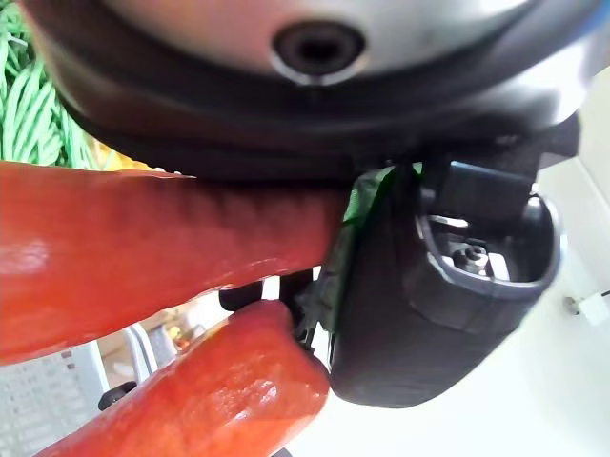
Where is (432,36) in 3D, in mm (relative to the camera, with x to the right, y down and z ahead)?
(16, -29, 39)

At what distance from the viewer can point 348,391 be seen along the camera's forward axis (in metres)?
0.089

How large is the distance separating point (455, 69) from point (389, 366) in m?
0.067

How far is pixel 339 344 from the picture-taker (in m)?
0.085

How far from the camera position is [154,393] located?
65mm

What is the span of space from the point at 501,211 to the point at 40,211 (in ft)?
0.278

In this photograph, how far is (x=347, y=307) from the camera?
0.255 feet

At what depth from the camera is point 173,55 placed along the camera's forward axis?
1.63 inches

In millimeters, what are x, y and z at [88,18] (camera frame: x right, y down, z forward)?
(-32, -31, 38)

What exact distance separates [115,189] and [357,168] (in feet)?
0.159

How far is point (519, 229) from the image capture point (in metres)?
0.060

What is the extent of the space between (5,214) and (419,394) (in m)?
0.098

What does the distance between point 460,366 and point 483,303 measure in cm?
2.3

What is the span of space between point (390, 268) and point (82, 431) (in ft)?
0.260

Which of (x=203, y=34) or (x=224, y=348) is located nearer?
(x=203, y=34)

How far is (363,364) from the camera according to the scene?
7.9cm

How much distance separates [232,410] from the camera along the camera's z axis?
0.214 ft

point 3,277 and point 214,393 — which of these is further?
point 214,393

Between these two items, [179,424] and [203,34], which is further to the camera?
[179,424]

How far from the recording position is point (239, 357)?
6.8 cm

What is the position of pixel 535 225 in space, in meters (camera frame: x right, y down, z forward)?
(0.046, -0.004, 0.060)
